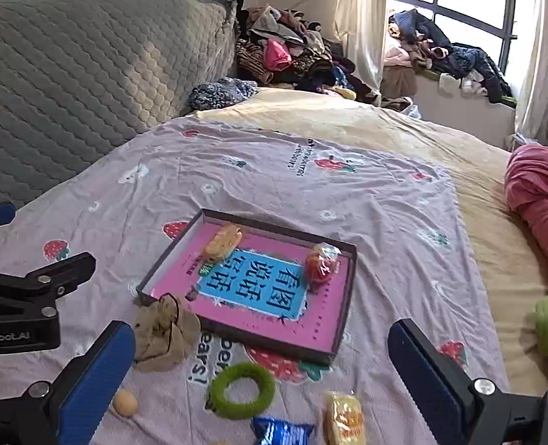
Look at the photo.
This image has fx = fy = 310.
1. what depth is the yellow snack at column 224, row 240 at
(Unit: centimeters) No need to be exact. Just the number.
52
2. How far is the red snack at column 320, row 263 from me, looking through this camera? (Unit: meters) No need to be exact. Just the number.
0.47
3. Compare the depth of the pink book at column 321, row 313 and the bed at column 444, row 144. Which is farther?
bed
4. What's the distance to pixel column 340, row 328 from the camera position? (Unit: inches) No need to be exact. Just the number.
16
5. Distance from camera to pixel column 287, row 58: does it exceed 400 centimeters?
no
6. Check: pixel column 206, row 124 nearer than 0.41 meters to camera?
no
